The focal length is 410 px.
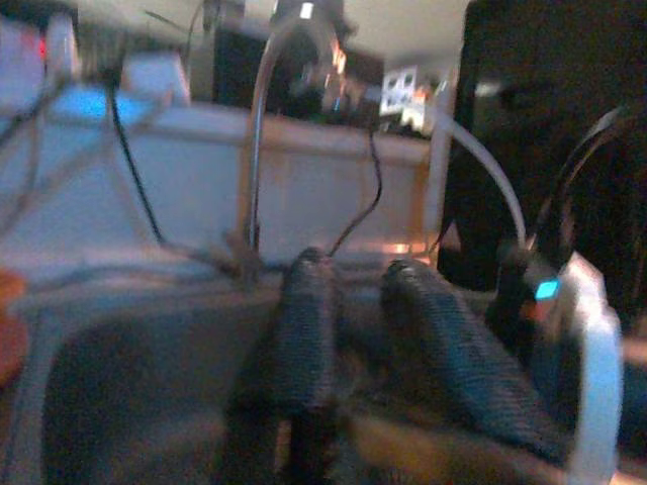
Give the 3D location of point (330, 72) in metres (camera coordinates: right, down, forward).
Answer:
(0.007, -0.167, 0.386)

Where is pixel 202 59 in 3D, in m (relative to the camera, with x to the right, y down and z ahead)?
(-0.189, -0.298, 0.638)

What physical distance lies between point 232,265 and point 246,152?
0.524ft

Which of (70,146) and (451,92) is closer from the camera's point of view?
(70,146)

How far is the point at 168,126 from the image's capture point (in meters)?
0.501

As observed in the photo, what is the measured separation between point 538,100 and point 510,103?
0.042 metres

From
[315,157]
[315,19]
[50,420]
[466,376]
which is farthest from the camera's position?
[315,157]

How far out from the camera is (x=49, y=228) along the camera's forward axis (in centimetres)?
46.9

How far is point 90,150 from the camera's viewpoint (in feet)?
1.545

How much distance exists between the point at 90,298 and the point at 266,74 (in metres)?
0.334

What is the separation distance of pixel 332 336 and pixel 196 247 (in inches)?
20.74

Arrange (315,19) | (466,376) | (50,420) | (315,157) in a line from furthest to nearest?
(315,157)
(315,19)
(50,420)
(466,376)

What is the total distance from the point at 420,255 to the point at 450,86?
0.992 feet

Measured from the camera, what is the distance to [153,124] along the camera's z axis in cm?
48.9

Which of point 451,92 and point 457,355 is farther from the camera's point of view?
point 451,92

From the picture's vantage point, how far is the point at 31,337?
1.186 feet

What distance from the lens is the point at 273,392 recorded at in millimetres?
58

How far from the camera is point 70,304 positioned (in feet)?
1.429

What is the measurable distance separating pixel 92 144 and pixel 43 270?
15.5 cm

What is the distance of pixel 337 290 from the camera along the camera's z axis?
79 millimetres

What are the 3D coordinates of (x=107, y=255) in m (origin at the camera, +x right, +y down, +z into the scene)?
(-0.268, 0.009, 0.508)

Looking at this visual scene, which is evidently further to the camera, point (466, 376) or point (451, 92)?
point (451, 92)

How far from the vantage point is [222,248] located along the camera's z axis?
0.579m
